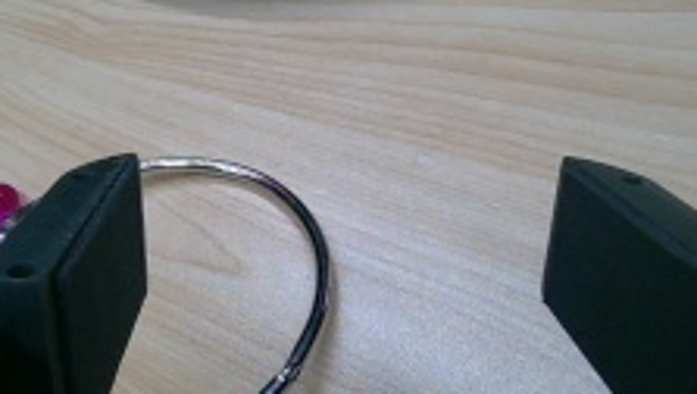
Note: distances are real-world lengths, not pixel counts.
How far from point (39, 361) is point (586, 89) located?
0.152m

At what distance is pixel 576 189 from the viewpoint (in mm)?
95

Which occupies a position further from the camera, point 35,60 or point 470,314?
point 35,60

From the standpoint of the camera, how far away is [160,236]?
167mm

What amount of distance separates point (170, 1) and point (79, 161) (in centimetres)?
7.8

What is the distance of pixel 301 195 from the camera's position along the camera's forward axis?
169 mm

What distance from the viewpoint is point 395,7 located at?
214 millimetres

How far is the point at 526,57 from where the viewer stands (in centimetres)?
19.0

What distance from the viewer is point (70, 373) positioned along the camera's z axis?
0.226ft

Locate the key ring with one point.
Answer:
[254,286]

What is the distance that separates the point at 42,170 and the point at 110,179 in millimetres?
115

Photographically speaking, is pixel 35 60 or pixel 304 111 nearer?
pixel 304 111

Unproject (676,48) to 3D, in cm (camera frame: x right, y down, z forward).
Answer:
(8.5, -3.9, 18.4)

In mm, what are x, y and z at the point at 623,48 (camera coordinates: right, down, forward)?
(73, -40, 187)

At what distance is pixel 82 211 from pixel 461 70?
13.3 cm

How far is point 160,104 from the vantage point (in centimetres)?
20.0

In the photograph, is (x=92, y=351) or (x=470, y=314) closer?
(x=92, y=351)

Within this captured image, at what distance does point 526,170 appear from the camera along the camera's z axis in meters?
0.165
